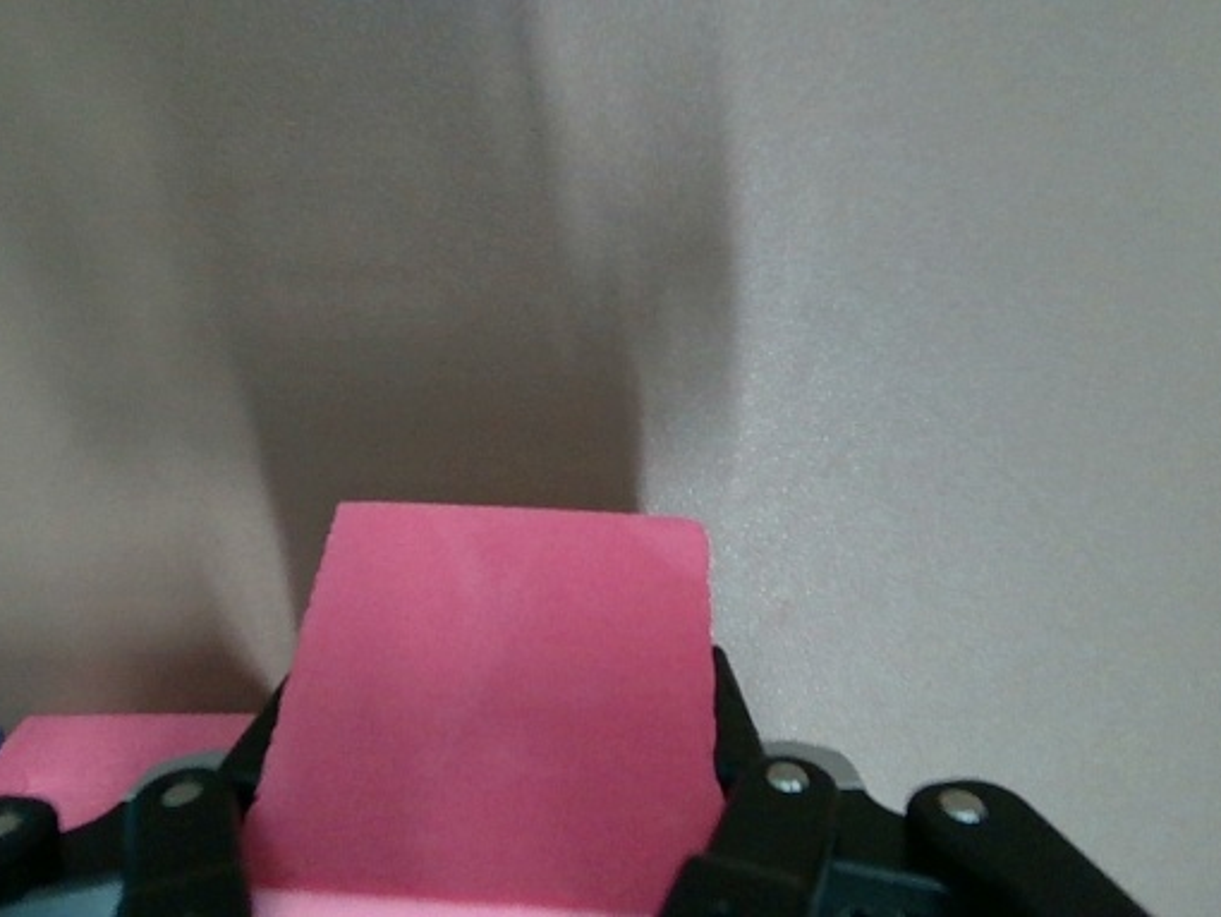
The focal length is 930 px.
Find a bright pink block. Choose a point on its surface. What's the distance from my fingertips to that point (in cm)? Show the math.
Where the fingertips would meet: at (511, 683), depth ≈ 16.4 cm
Bright pink block: at (496, 736), depth ≈ 11.4 cm
Ahead = object depth − fingertip depth = 11.4 − 16.4 = -5.0 cm
Right of the fingertips ≈ 0.1 cm
Down from the fingertips ≈ -1.2 cm
Distance = √(ahead² + right² + down²) = √((-5.0)² + 0.1² + (-1.2)²) = 5.1 cm
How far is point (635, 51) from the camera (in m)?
0.167
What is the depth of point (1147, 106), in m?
0.170
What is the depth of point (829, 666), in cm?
20.3
